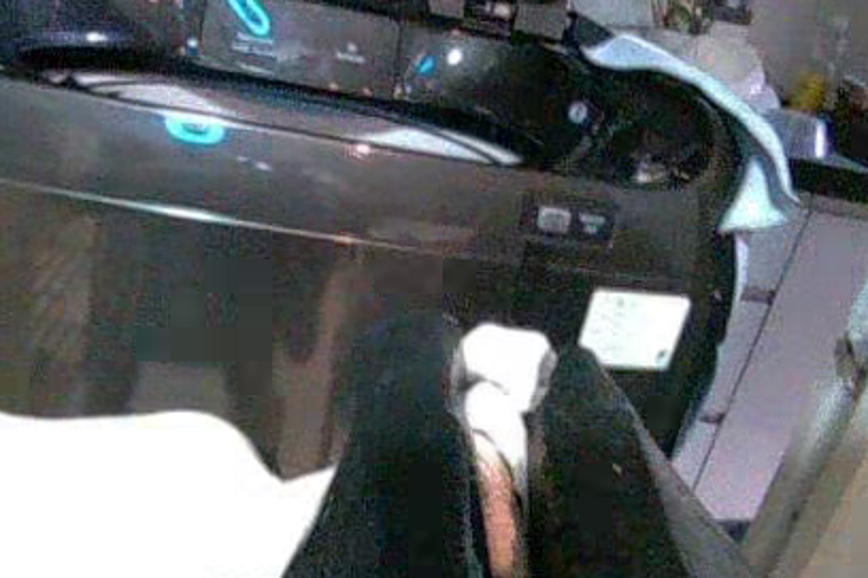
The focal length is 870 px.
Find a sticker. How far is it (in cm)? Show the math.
Location: (632, 328)
Endpoints: (631, 368), (637, 291)
Span in the image = √((637 − 631)² + (368 − 291)²) = 77 px
Real span ≈ 4.5 cm
Distance = focal length × real span / span in the image = 870 × 4.5 / 77 = 50.8 cm
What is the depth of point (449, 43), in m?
0.747
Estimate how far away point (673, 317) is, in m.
0.484
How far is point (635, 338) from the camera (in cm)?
48.4
